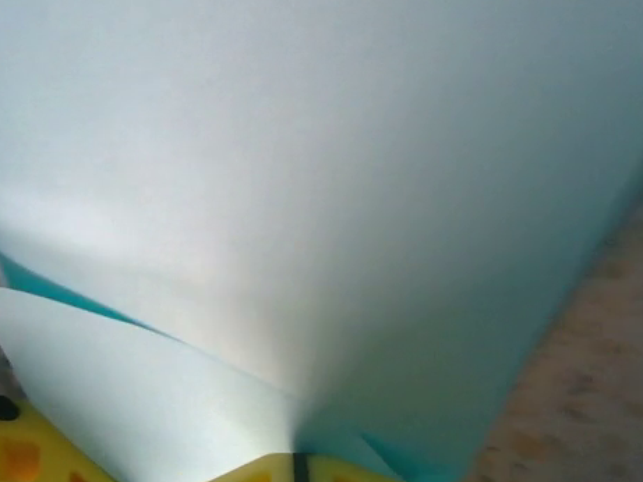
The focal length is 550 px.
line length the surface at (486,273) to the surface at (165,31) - 5.0cm
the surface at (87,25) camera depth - 7.7cm
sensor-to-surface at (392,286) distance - 6.8cm
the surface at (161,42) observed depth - 7.1cm
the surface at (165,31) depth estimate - 7.0cm
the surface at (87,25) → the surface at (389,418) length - 7.0cm
